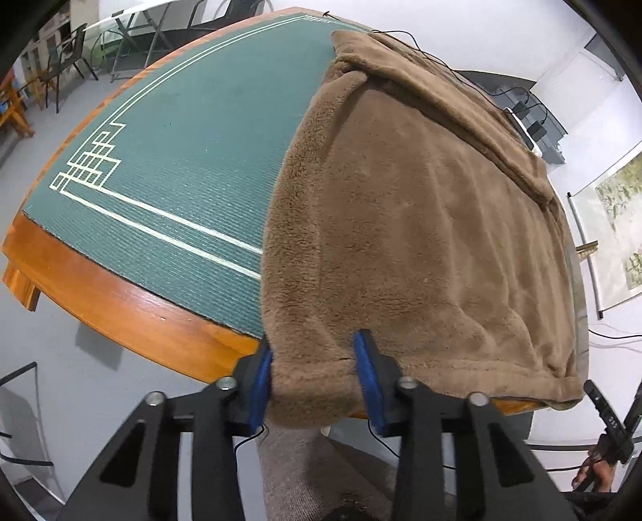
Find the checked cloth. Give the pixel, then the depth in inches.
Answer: I can't see the checked cloth here.
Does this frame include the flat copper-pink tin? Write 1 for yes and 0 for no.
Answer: 0
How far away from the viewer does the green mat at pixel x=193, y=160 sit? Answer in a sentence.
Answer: The green mat at pixel x=193, y=160 lies at roughly 5.0 inches from the camera.
